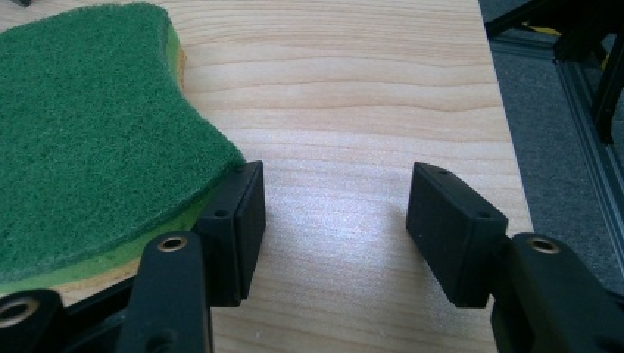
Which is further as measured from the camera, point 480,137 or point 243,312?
point 480,137

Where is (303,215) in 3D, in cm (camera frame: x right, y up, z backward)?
(-0.3, -1.4, -11.5)

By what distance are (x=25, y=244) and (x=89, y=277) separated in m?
0.019

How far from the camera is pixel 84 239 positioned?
3.10 inches

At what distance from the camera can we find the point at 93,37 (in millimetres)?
115

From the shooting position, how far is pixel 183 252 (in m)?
0.061

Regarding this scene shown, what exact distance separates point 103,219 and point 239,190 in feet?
0.120

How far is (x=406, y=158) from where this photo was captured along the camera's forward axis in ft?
0.414

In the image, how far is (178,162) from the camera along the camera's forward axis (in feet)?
0.295

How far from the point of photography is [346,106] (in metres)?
0.138

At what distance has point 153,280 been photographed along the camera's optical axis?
0.054 meters

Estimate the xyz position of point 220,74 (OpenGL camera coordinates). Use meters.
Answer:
(-0.042, 0.046, -0.145)

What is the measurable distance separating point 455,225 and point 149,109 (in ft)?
0.304

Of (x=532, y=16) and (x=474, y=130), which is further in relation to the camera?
(x=532, y=16)

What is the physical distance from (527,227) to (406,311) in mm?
52

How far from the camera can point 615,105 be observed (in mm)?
1023

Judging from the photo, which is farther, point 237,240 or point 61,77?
point 61,77
